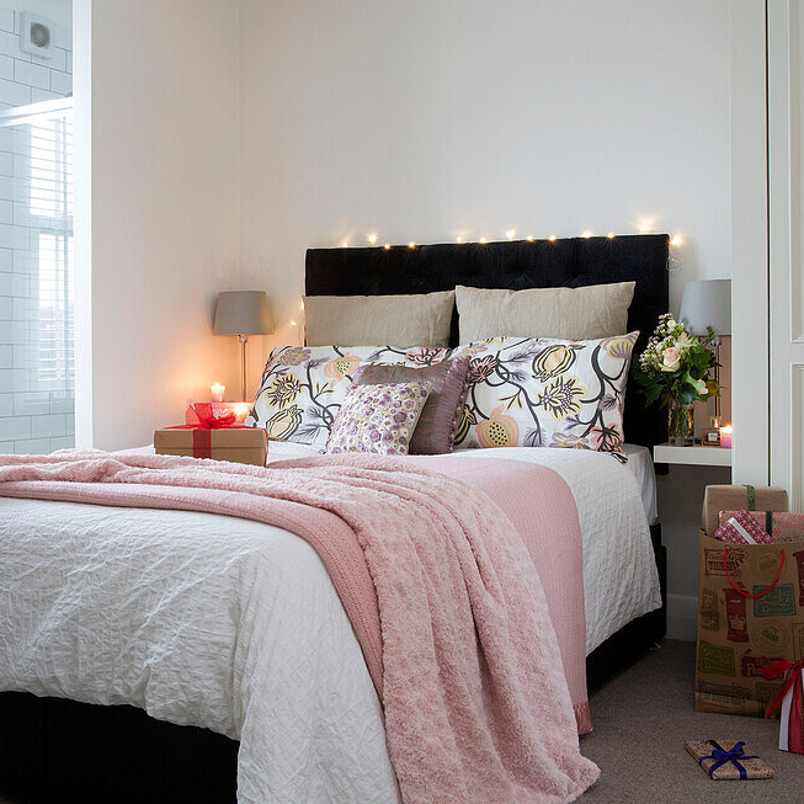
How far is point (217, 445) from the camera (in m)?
2.71
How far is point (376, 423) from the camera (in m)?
3.33
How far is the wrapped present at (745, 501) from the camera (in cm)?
295.7
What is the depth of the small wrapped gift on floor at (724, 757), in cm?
245.5
